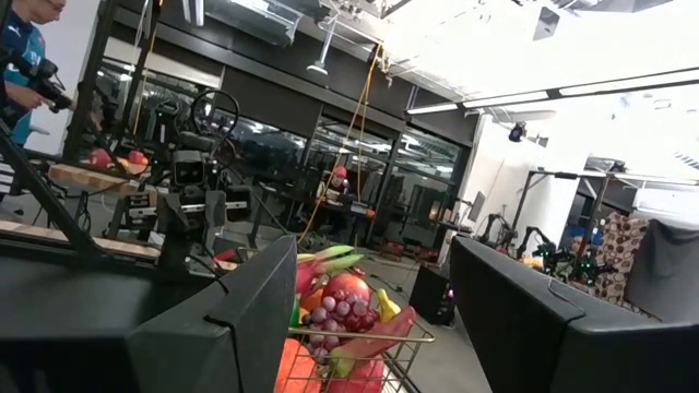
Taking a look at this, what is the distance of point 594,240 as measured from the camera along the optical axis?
3.531 meters

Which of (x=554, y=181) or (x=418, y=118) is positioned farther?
(x=418, y=118)

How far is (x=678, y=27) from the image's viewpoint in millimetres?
2675

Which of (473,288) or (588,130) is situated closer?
(473,288)

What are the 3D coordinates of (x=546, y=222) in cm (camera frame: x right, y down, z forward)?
(223.3, 32.5, 395.4)

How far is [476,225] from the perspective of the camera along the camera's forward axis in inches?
165.02

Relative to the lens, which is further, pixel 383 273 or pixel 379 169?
pixel 379 169

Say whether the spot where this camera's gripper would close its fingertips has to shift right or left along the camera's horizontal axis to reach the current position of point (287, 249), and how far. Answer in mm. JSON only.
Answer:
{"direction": "left", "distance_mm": 27}

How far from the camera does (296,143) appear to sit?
4548 millimetres

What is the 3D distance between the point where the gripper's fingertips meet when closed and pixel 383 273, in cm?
455.0

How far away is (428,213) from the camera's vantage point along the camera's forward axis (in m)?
5.318

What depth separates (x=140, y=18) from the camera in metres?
3.621

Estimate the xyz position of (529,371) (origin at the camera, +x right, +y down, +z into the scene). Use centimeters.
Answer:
(3.5, 3.4, 6.8)

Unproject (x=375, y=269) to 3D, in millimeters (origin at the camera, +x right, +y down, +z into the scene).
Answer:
(356, 980, 4589)

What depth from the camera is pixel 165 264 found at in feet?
2.255

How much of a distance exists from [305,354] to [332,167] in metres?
4.434

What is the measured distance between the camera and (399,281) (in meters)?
4.370

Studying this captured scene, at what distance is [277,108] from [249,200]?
417.7cm

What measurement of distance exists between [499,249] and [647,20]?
7.321 ft

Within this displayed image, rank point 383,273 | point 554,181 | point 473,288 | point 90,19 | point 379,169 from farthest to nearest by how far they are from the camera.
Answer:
point 379,169 → point 383,273 → point 554,181 → point 90,19 → point 473,288

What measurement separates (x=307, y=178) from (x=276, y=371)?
4.430 meters

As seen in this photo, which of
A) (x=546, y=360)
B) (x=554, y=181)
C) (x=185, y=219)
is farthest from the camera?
(x=554, y=181)

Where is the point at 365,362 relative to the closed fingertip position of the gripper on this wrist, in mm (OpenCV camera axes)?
(11, 186, 317)

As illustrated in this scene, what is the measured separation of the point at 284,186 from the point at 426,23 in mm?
2495

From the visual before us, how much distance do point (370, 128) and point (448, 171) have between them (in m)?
1.416

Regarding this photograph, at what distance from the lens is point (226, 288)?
72 mm

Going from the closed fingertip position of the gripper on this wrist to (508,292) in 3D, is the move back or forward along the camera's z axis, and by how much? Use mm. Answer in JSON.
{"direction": "back", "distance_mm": 36}
